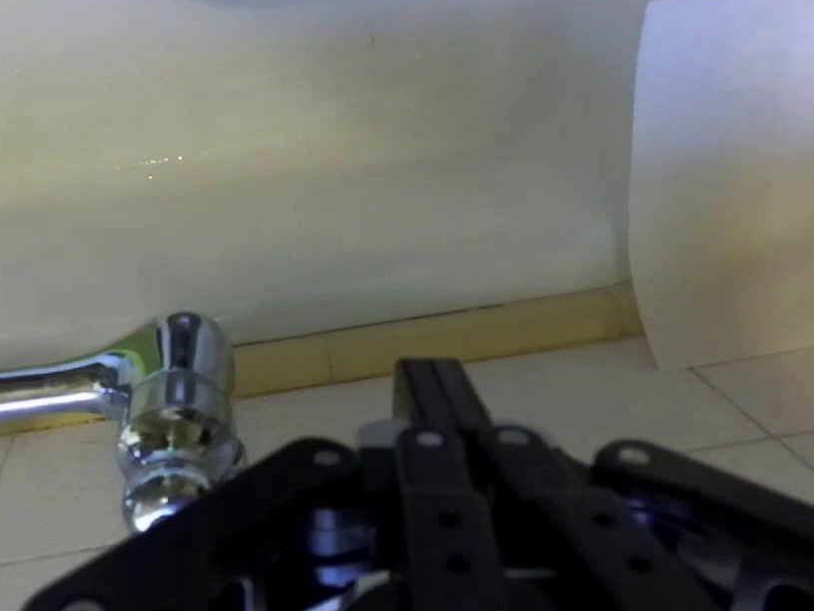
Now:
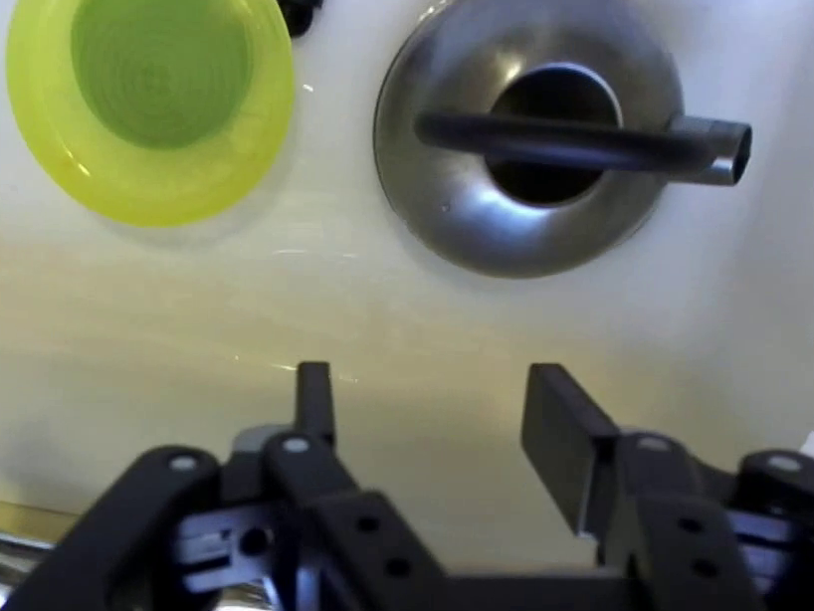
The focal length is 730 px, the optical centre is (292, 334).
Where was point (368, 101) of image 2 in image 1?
out of view
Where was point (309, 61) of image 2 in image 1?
out of view
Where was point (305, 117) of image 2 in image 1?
out of view
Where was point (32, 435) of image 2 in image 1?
out of view
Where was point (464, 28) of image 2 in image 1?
out of view
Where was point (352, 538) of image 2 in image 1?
on the gripper
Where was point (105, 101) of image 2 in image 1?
out of view
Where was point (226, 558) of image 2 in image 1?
on the gripper
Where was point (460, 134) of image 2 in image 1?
out of view
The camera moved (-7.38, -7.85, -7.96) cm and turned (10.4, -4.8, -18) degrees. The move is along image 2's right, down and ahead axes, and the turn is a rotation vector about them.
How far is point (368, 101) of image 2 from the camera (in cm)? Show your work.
Same point in image 1: out of view, so can't triangulate
Depth ≈ 52.0 cm
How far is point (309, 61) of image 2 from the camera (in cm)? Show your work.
Same point in image 1: out of view, so can't triangulate
Depth ≈ 51.6 cm
